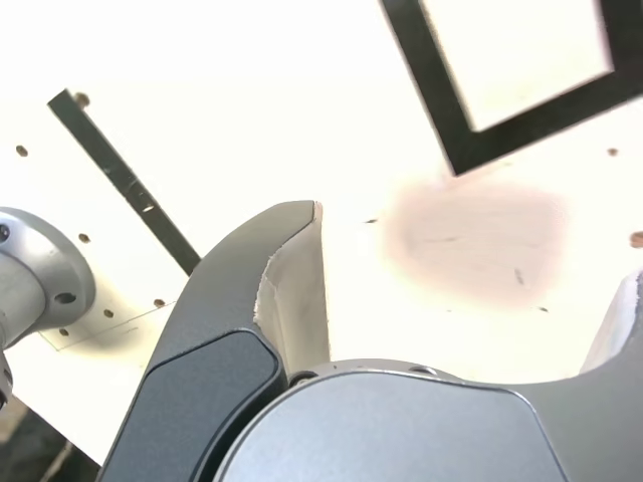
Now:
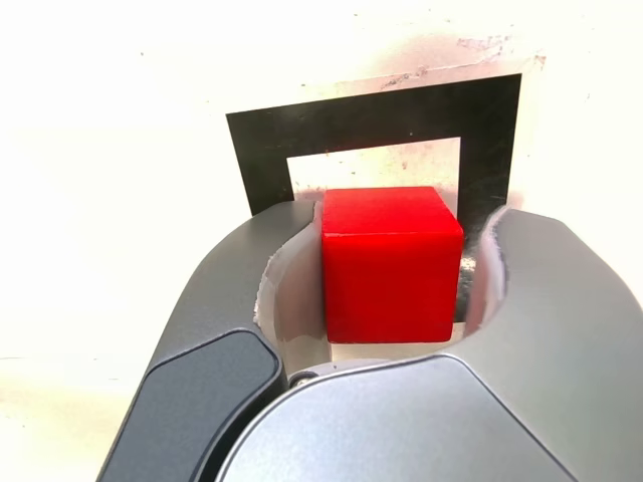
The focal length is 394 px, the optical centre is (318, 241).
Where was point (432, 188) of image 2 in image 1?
out of view
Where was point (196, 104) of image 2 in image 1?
out of view
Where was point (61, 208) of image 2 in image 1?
[262, 114]
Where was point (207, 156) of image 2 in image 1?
[359, 21]
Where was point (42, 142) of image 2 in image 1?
[244, 61]
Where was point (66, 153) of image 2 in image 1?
[260, 63]
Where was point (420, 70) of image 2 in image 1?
out of view
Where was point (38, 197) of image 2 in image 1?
[246, 110]
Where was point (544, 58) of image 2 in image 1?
out of view
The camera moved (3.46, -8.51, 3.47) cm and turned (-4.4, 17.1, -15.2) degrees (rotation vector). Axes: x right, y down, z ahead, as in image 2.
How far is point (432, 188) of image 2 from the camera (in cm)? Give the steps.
Match in image 1: out of view, so can't triangulate
Depth by eye: about 14.2 cm
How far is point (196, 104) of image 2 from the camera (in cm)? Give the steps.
Match in image 1: out of view, so can't triangulate
Depth by eye: about 13.3 cm
